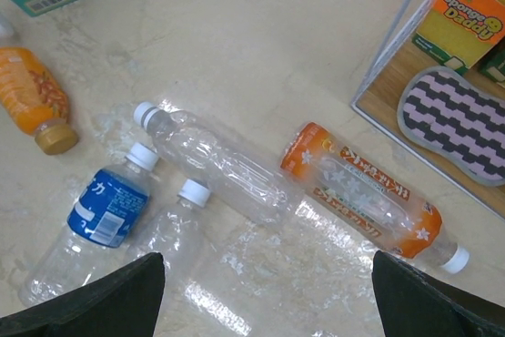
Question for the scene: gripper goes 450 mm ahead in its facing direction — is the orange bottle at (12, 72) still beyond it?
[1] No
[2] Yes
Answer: [1]
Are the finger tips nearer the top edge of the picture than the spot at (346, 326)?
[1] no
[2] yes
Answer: [2]
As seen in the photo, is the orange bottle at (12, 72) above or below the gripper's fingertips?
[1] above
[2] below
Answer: [1]
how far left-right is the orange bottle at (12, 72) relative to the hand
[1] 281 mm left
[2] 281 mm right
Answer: [1]
